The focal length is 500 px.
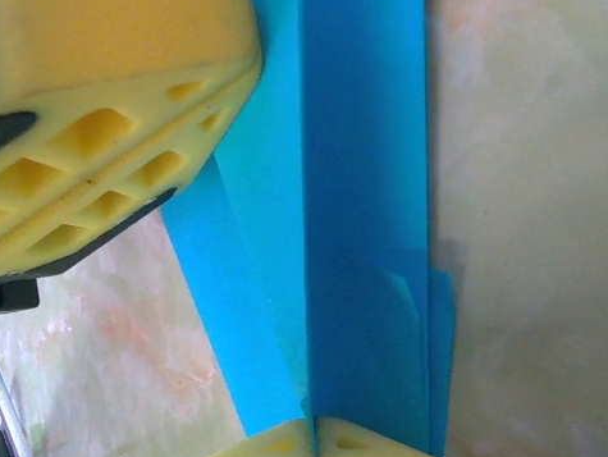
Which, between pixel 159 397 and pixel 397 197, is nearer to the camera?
pixel 397 197

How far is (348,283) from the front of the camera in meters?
0.09

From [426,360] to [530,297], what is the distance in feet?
0.07

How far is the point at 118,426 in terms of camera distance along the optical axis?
19.0 centimetres

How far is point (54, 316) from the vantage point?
254 mm

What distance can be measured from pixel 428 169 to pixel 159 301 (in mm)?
108

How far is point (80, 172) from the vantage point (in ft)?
0.25

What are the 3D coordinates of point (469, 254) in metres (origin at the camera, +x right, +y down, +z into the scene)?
(0.025, 0.004, 0.076)

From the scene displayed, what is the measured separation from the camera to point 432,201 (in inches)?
3.20

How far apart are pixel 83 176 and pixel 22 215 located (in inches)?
0.44

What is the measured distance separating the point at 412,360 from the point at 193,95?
0.179 ft

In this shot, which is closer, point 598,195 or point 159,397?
point 598,195

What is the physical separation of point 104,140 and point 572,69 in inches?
2.57

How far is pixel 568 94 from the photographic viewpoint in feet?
0.21

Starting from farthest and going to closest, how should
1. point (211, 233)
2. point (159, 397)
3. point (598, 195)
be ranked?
point (159, 397) → point (211, 233) → point (598, 195)

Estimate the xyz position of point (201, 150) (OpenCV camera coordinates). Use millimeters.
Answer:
(-19, -15, 94)

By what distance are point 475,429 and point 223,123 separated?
2.59 inches

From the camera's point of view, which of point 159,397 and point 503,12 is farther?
point 159,397

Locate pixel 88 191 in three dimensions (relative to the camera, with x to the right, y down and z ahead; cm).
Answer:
(-3.6, -0.6, 8.2)

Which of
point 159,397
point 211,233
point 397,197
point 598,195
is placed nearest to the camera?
point 598,195

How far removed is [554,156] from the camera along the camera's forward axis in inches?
2.62

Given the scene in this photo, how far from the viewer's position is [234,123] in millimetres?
93

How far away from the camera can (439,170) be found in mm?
80
